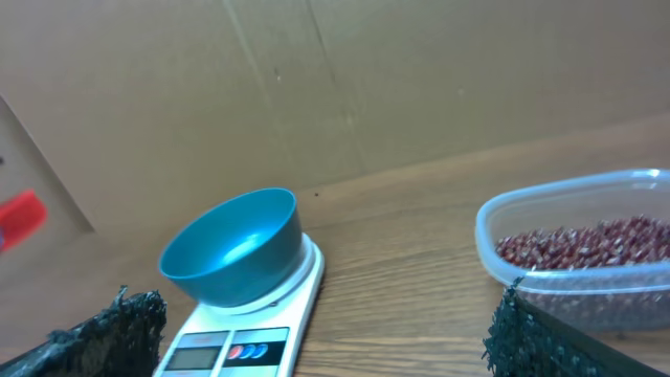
L/R offset from the jaws to the red scoop: left: 259 mm
TCP vertical move in camera frame for the white scale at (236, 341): down
the blue bowl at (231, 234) offset left or right of the gripper: left: 139 mm
gripper lateral delta to the white scale: left: 98 mm
